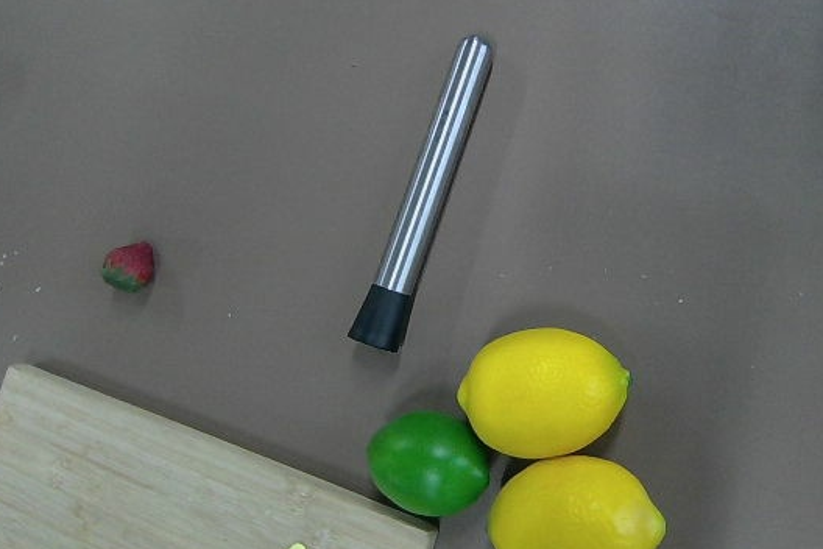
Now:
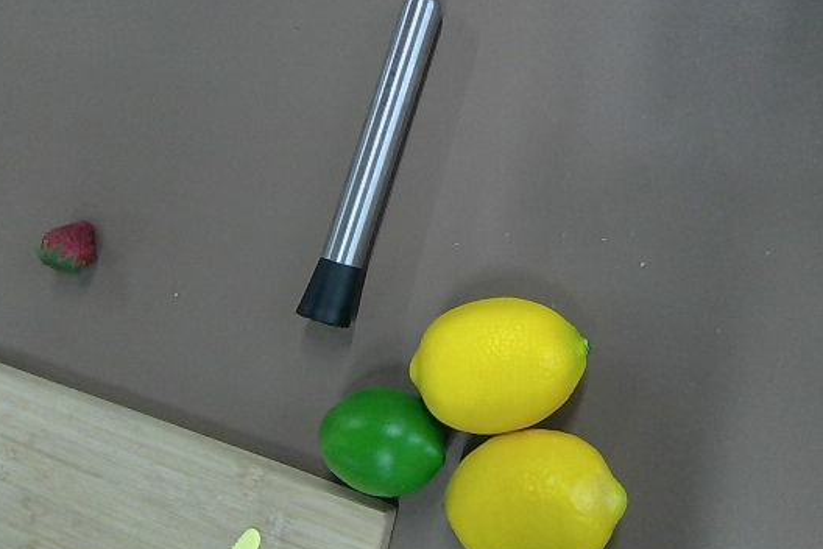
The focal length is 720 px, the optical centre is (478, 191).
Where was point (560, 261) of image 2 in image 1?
[601, 295]
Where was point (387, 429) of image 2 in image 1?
[435, 451]
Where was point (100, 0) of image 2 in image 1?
[166, 34]
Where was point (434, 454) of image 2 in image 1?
[479, 476]
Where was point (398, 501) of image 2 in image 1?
[439, 521]
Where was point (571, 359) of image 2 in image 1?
[614, 389]
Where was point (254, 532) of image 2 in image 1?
[300, 547]
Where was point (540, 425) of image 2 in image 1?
[582, 451]
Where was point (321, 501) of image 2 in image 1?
[367, 519]
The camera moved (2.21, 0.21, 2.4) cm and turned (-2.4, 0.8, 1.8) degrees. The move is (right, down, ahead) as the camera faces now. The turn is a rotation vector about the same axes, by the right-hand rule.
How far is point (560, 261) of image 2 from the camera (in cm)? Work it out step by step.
Same point in image 1: (601, 295)
Lens distortion: small
With the camera's turn undone = (601, 295) rotated by (2.4, -0.8, -1.8) degrees = (593, 260)
Parallax in x = 593 - 560 = 33 px
Pixels from centre = 593 - 478 = 115 px
Depth = (focal length * move right - pixels from centre * move ahead) / parallax = (720 * 2.21 - 115 * 2.4) / 33 = (1591.2 - 276) / 33 = 1315.2 / 33 = 39.9 cm
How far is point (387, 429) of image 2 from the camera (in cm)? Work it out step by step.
Same point in image 1: (435, 451)
Lens distortion: small
With the camera's turn undone = (435, 451) rotated by (2.4, -0.8, -1.8) degrees = (433, 419)
Parallax in x = 433 - 387 = 46 px
Pixels from centre = 433 - 478 = -45 px
Depth = (focal length * move right - pixels from centre * move ahead) / parallax = (720 * 2.21 - (-45) * 2.4) / 46 = (1591.2 - (-108)) / 46 = 1699.2 / 46 = 36.9 cm
